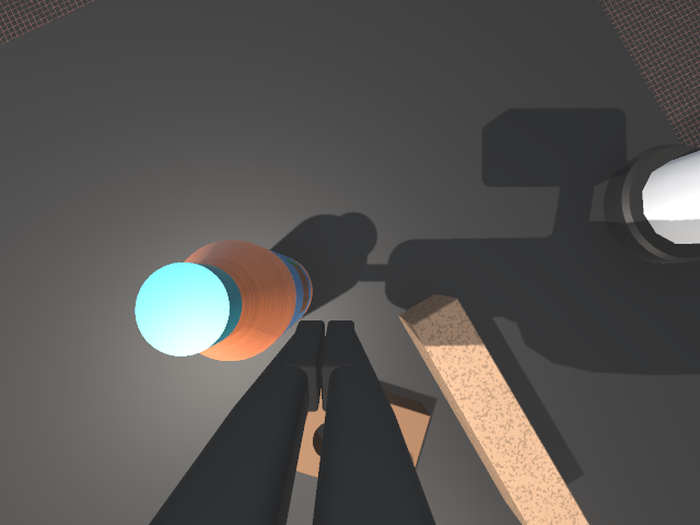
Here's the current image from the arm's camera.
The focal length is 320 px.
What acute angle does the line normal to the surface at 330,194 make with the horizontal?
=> approximately 90 deg
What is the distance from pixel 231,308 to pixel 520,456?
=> approximately 0.20 m
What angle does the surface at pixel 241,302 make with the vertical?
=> approximately 2 deg
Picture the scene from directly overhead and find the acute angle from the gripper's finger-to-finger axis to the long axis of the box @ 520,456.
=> approximately 61 deg
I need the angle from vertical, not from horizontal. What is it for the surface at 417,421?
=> approximately 90 deg
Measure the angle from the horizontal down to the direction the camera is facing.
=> approximately 87 deg
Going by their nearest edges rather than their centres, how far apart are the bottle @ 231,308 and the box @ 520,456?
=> approximately 0.07 m
